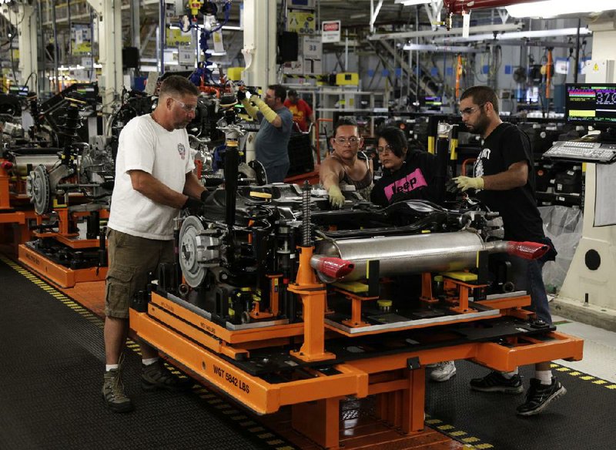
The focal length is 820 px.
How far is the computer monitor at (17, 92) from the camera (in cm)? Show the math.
Edge pixels: (8, 89), (29, 92)
True span ≈ 34.7 cm
Apparent span = sqrt((29 - 8)^2 + (92 - 89)^2) = 21 px
Depth = focal length * true span / apparent span = 820 * 34.7 / 21 = 1355.0 cm
